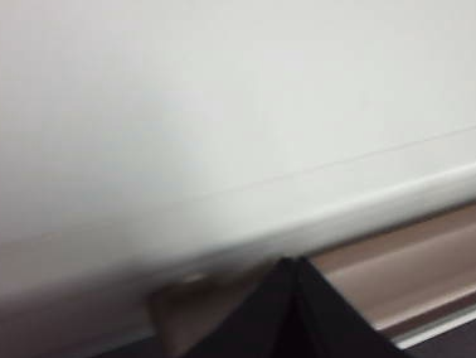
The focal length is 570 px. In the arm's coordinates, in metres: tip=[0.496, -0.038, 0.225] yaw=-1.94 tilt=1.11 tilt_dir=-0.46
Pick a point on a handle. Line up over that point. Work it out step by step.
Handle: pixel (474, 251)
Going straight down, the gripper lands at: (297, 299)
Offset right in the picture: about 0.050 m
Offset up in the picture: about 0.025 m
Picture right, in the arm's axes = (cos(yaw), sin(yaw)) = (cos(-1.94), sin(-1.94)) = (-0.361, -0.933)
Picture up, in the arm's axes = (-sin(yaw), cos(yaw)) = (0.933, -0.361)
Move = offset right * picture right + offset up * picture up = 0.050 * (-0.361, -0.933) + 0.025 * (0.933, -0.361) = (0.005, -0.056) m
Target = tip + move = (0.496, -0.038) + (0.005, -0.056) = (0.501, -0.094) m
Distance to move = sqrt(0.005^2 + (-0.056)^2) = 0.056 m
Lined up already (within 0.02 m)? 0.056 >= 0.02, so no
